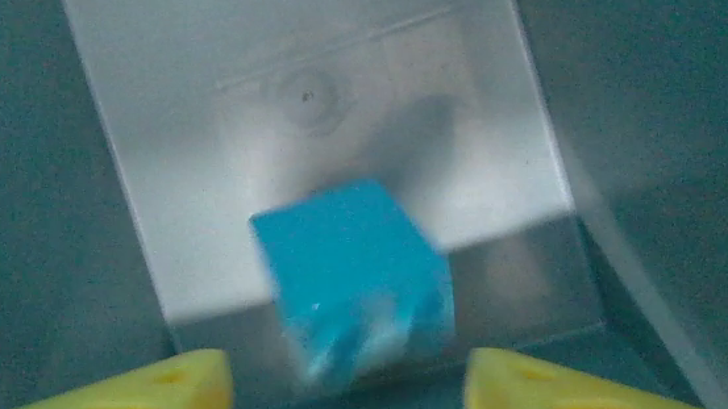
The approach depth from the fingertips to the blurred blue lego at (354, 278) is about 25 millimeters.
